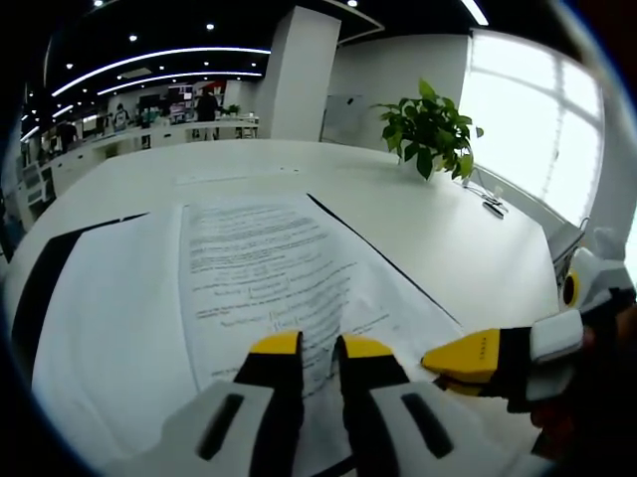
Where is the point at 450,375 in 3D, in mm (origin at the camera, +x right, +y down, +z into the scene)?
(71, 75, 80)

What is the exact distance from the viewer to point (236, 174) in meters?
0.391

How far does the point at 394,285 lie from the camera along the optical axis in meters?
0.169

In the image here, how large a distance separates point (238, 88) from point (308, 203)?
6622mm

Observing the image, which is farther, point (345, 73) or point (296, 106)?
point (345, 73)

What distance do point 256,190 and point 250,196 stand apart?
0.035 meters

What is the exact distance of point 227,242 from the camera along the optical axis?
0.182 meters

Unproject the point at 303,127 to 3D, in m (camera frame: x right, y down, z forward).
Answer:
(-0.238, -1.493, 2.534)

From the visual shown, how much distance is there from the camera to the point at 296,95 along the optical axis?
2211 millimetres

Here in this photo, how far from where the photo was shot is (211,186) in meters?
0.321

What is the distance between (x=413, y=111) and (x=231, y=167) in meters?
0.609

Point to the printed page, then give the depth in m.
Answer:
(264, 262), 0.169 m

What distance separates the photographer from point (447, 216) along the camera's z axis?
40.0 centimetres

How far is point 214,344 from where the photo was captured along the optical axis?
0.101 metres

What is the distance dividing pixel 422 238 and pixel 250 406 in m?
0.297

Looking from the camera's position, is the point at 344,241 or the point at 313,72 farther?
the point at 313,72

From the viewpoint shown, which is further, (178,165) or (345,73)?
(345,73)

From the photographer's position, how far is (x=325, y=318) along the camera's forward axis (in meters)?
0.132
